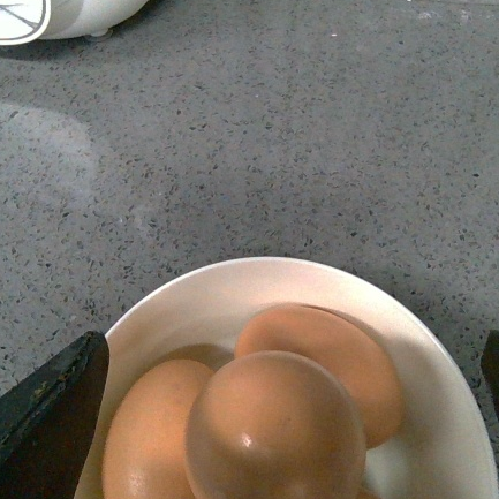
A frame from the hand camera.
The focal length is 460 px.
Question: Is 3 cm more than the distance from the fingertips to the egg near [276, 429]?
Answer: Yes

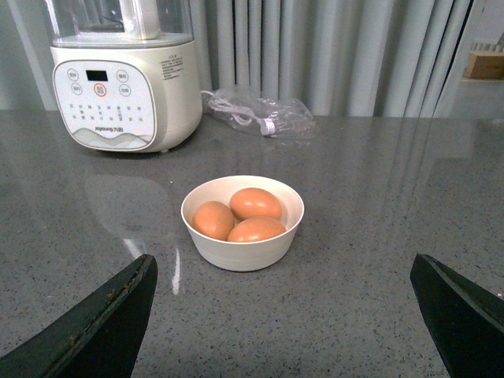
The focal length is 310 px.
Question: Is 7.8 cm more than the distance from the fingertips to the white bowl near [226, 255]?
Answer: No

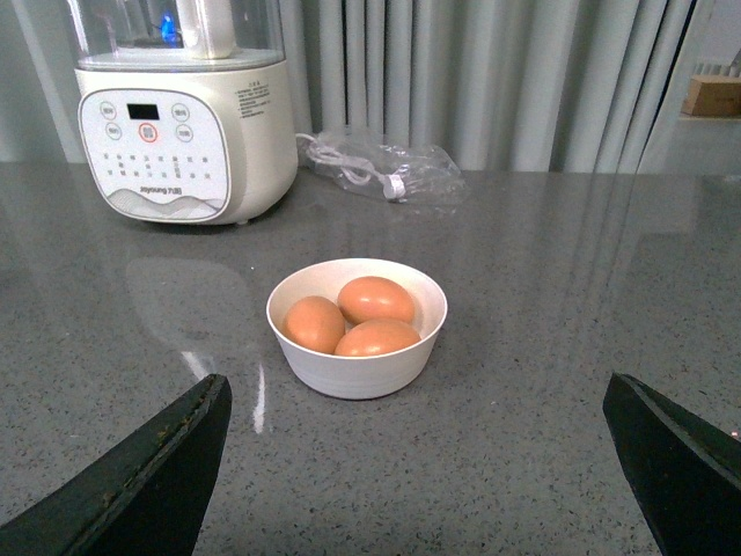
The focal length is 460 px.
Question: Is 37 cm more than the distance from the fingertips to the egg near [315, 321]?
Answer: Yes

